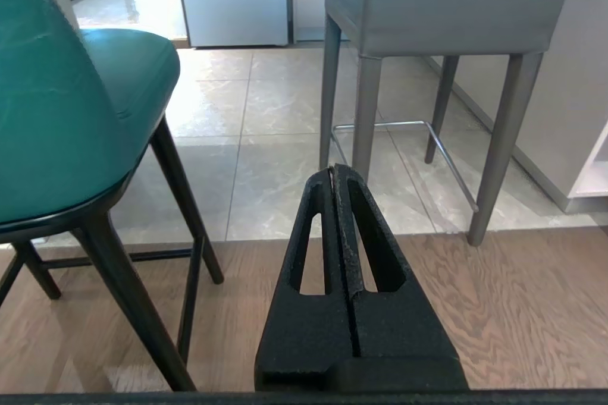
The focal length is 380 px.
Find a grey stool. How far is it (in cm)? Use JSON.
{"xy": [450, 17], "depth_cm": 72.0}
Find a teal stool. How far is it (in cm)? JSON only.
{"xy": [45, 97], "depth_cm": 28.9}
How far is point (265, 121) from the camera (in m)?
1.709
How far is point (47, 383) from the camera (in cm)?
80.3
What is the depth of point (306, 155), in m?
1.486
